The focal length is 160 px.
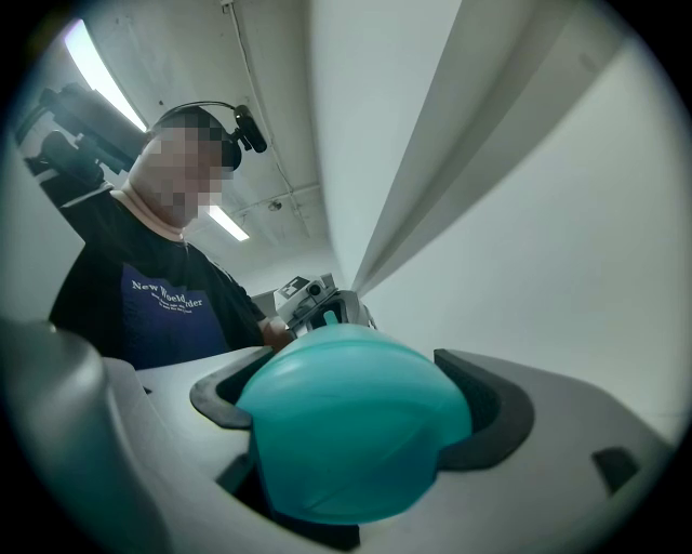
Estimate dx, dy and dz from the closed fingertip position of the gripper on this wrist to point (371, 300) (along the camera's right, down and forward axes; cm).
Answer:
(25.3, 26.2, 177.2)

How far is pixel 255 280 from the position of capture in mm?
3405

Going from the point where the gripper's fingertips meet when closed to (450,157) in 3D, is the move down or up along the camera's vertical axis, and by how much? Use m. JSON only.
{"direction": "up", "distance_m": 0.360}

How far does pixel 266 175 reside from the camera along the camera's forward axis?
6.403ft

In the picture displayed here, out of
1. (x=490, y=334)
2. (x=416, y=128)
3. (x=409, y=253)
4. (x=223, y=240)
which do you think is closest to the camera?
(x=416, y=128)

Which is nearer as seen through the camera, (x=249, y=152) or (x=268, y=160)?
(x=249, y=152)

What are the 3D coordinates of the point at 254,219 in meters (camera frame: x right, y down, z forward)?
(-1.735, -0.982, 2.644)

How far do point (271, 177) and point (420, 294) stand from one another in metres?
2.43

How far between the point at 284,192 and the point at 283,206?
32.3 centimetres

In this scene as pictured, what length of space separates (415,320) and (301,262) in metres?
3.04

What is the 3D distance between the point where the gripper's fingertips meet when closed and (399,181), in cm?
44.4

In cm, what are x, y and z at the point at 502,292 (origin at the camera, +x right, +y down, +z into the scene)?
(37.7, 4.9, 31.8)

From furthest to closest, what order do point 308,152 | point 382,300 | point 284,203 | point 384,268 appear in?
point 284,203
point 308,152
point 382,300
point 384,268

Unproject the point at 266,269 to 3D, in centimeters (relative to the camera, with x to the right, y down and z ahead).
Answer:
(-189.1, -7.3, 345.6)

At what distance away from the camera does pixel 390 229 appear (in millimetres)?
719

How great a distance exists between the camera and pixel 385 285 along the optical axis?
121.9cm

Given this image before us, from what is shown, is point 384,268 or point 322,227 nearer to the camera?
point 384,268

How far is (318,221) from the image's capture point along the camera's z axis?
312.6 cm

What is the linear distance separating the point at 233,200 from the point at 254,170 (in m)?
0.62

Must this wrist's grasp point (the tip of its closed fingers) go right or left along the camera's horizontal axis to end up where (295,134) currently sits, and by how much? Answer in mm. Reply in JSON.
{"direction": "left", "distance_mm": 575}

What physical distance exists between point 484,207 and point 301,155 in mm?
2060

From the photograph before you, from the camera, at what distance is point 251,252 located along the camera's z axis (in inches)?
138.94

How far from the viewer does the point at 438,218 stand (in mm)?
479

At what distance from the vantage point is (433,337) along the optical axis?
731 mm

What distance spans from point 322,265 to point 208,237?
2479 mm

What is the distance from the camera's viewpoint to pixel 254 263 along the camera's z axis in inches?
137.23
